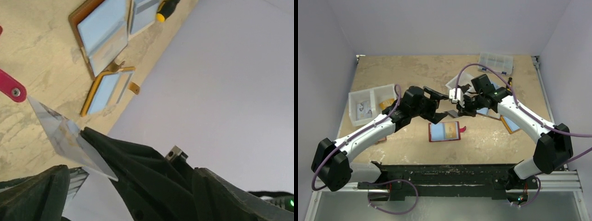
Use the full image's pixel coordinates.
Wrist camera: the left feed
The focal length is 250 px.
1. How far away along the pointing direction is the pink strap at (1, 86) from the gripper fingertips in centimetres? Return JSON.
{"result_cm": 13.2}
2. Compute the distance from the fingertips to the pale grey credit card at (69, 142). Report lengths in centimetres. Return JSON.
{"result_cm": 5.8}
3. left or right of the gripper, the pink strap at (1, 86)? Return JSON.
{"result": "left"}
